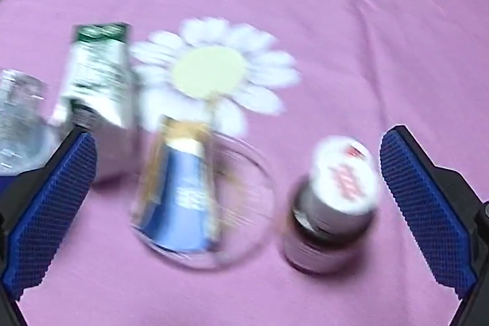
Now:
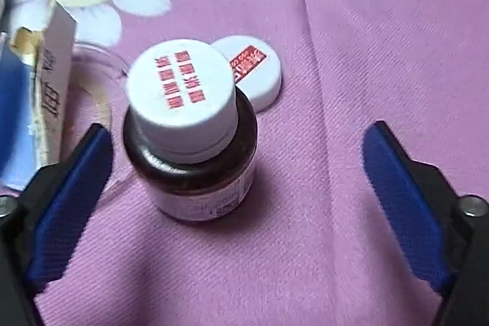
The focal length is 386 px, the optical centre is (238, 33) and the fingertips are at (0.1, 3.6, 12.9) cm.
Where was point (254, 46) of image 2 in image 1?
[351, 145]
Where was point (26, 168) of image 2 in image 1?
[183, 233]
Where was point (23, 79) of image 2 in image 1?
[174, 161]
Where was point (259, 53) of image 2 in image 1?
[358, 152]
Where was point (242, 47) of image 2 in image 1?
[343, 146]
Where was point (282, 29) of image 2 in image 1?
[369, 131]
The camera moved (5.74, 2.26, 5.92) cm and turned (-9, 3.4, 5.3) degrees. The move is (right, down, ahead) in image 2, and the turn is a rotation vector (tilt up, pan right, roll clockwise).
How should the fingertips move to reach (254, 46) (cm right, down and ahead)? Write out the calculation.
Same point in image 1: (351, 145)
Lens distortion: too large to triangulate
Depth by eye ≈ 18.4 cm
Right of the camera = (x - centre x) · depth / focal length = (254 - 238) · 18.4 / 386 = 0.8 cm
Down from the camera = (y - centre y) · depth / focal length = (46 - 33) · 18.4 / 386 = 0.6 cm
Offset = (right, down, depth) - fingertips = (0.8, 0.6, 18.4) - (0.1, 3.6, 12.9) = (0.7, -3.0, 5.5) cm
Would closing now pinch that exact spot? no
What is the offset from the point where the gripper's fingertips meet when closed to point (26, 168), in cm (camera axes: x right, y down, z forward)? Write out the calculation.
Same point in image 1: (183, 233)
Lens distortion: too large to triangulate
Depth by eye ≈ 13.8 cm
Right of the camera ≈ -9.0 cm
Down from the camera ≈ 5.7 cm
Offset = (right, down, depth) - fingertips = (-9.0, 5.7, 13.8) - (0.1, 3.6, 12.9) = (-9.1, 2.1, 0.9) cm
Would closing now pinch that exact spot? no
